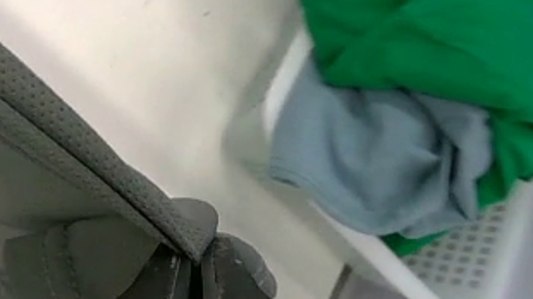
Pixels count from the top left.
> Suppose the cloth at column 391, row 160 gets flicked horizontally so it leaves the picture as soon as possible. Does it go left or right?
right
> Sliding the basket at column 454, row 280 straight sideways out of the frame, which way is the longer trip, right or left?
left
